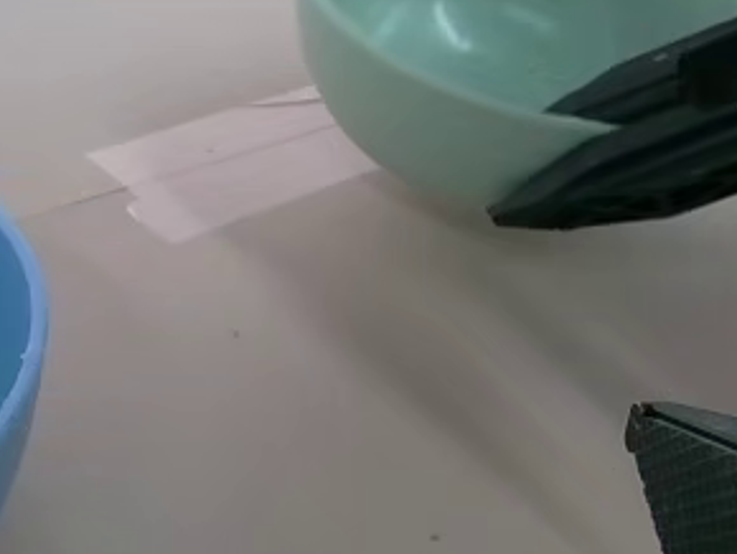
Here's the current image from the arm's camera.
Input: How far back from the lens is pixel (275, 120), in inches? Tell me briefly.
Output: The distance between the lens and pixel (275, 120) is 14.3 in.
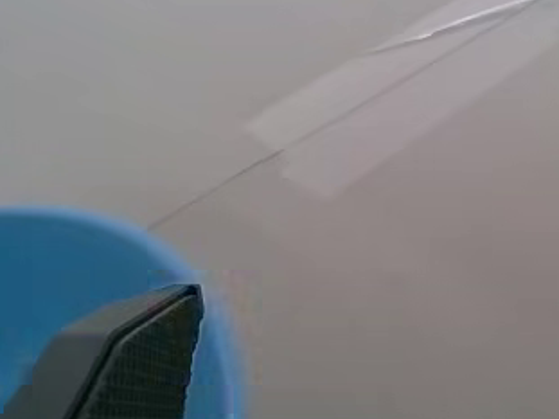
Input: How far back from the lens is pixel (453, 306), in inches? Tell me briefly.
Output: The distance between the lens and pixel (453, 306) is 8.1 in.
